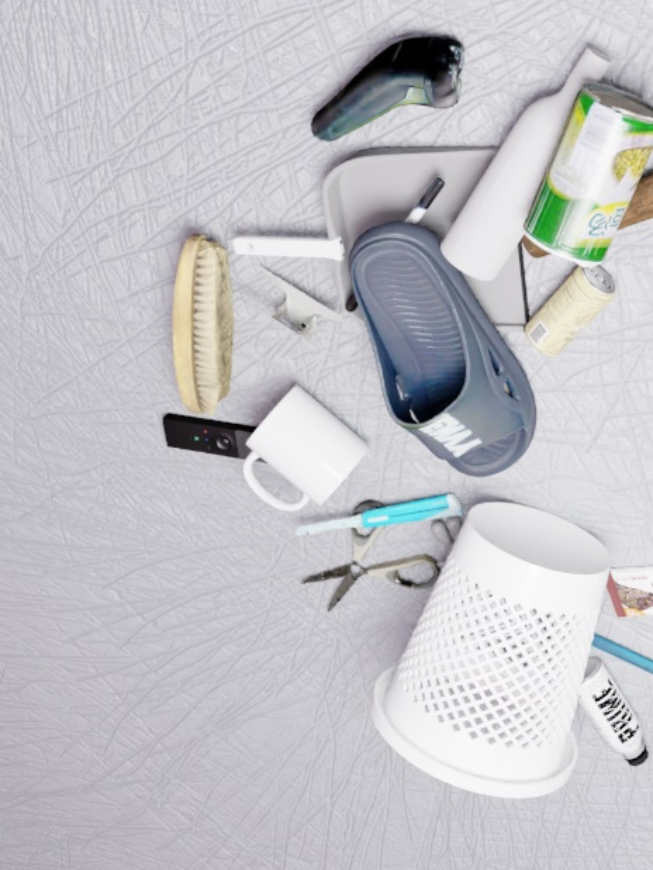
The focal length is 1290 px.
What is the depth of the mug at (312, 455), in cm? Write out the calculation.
Edges: (335, 415), (262, 501)
Physical span across the view ≈ 10.7 cm
Span in the image = √((335 - 262)² + (501 - 415)²) = 113 px
Depth = focal length × physical span / span in the image = 1290 × 10.7 / 113 = 122.2 cm
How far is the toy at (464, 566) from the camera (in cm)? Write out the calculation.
Edges: (473, 510), (434, 609)
Physical span across the view ≈ 10.3 cm
Span in the image = √((473 - 434)² + (609 - 510)²) = 106 px
Depth = focal length × physical span / span in the image = 1290 × 10.3 / 106 = 125.3 cm
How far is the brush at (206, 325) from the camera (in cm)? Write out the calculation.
Edges: (202, 234), (202, 416)
Physical span across the view ≈ 16.9 cm
Span in the image = 416 - 234 = 182 px
Depth = focal length × physical span / span in the image = 1290 × 16.9 / 182 = 119.8 cm
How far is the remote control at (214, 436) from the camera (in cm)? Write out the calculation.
Edges: (162, 429), (247, 442)
Physical span across the view ≈ 8.6 cm
Span in the image = √((247 - 162)² + (442 - 429)²) = 86 px
Depth = focal length × physical span / span in the image = 1290 × 8.6 / 86 = 129.0 cm
